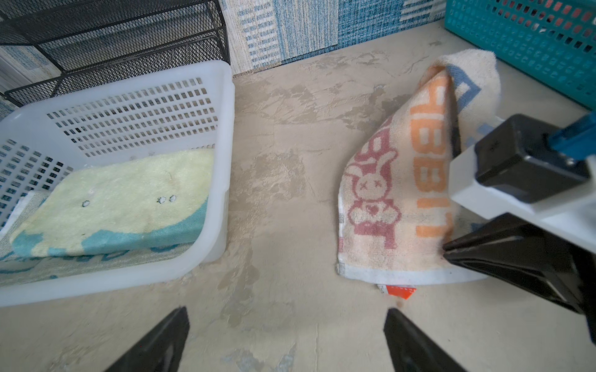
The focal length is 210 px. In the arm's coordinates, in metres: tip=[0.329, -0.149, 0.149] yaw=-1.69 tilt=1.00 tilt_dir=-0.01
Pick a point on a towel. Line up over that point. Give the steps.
Towel: pixel (400, 217)
Spot straight below the gripper: (306, 305)
Gap right in the picture ~ 0.103 m
Gap up in the picture ~ 0.073 m
Picture right, in the arm's axes = (cos(yaw), sin(yaw)) = (cos(-1.69), sin(-1.69)) = (-0.119, -0.993)
Picture up, in the arm's axes = (-sin(yaw), cos(yaw)) = (0.993, -0.119)
Move = gap right * picture right + gap up * picture up = 0.103 * (-0.119, -0.993) + 0.073 * (0.993, -0.119) = (0.060, -0.111) m
New position = tip + move = (0.329, -0.149) + (0.060, -0.111) = (0.389, -0.260) m
Length of the move = sqrt(0.060**2 + (-0.111)**2) = 0.126 m
Lined up before moving (within 0.02 m)? 0.126 >= 0.02, so no
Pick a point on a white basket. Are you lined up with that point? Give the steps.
White basket: pixel (164, 111)
Spot straight below the gripper: (306, 305)
Gap right in the picture ~ -0.200 m
Gap up in the picture ~ 0.244 m
Picture right, in the arm's axes = (cos(yaw), sin(yaw)) = (cos(-1.69), sin(-1.69)) = (-0.119, -0.993)
Picture up, in the arm's axes = (-sin(yaw), cos(yaw)) = (0.993, -0.119)
Move = gap right * picture right + gap up * picture up = -0.200 * (-0.119, -0.993) + 0.244 * (0.993, -0.119) = (0.266, 0.170) m
New position = tip + move = (0.329, -0.149) + (0.266, 0.170) = (0.595, 0.021) m
Length of the move = sqrt(0.266**2 + 0.170**2) = 0.316 m
Lined up (within 0.02 m)? 0.316 >= 0.02, so no
